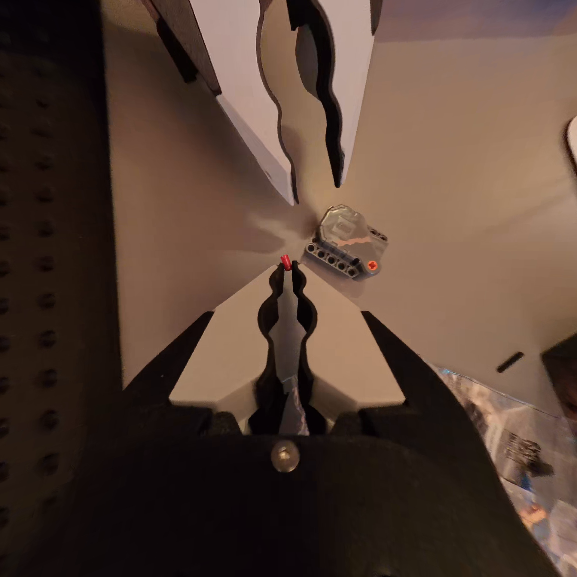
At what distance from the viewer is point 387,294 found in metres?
0.181

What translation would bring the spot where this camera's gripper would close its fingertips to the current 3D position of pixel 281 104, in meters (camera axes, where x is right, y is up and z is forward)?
(-0.006, 0.133, 0.043)

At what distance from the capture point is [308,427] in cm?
16.1

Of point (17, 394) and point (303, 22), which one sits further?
point (17, 394)

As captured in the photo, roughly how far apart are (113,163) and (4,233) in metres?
0.078

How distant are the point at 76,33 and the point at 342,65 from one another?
0.200 meters

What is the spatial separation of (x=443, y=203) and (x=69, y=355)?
278 mm

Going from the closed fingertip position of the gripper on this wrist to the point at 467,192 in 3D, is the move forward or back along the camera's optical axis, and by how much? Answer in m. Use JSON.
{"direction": "forward", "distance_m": 0.047}

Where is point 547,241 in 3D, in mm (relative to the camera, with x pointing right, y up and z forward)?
(213, 39, 200)

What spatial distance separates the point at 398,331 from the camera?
178 mm

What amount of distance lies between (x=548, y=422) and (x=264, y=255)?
0.750ft

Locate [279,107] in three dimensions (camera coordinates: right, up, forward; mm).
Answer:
(-4, 83, 111)

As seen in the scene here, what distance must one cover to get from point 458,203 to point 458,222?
0.016 meters

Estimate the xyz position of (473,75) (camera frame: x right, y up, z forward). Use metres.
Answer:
(0.166, 0.191, 0.217)

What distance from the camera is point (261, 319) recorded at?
0.297 feet

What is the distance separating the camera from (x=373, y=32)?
0.106m

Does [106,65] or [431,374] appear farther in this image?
[106,65]

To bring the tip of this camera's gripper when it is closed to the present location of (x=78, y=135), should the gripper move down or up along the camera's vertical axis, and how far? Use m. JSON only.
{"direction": "up", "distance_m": 0.086}

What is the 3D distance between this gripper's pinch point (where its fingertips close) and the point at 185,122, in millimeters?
141

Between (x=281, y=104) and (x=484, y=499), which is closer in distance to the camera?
(x=484, y=499)

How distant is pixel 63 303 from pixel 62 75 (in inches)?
6.06

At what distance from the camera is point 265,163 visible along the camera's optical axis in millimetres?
127

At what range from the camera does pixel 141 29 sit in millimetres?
192

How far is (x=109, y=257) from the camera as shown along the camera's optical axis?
0.529 feet

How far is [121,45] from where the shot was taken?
7.42 inches

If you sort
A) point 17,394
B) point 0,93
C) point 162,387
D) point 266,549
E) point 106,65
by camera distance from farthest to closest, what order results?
point 106,65 > point 0,93 > point 17,394 > point 162,387 > point 266,549

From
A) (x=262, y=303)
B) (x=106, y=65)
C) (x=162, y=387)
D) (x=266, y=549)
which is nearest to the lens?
(x=266, y=549)
